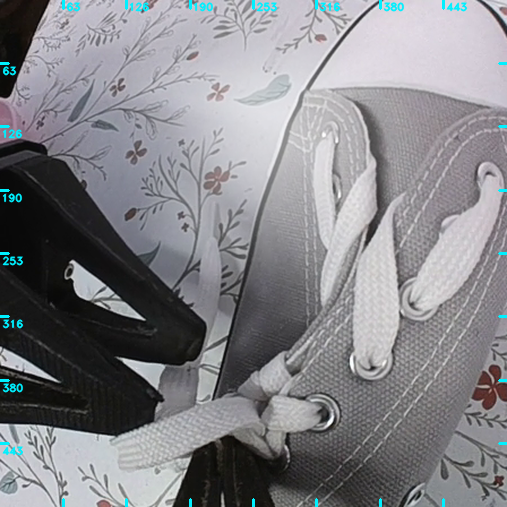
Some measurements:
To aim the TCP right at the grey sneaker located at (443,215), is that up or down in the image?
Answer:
up
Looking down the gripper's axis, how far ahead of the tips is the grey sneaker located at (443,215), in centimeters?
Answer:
0.6cm
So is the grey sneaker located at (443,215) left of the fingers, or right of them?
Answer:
right
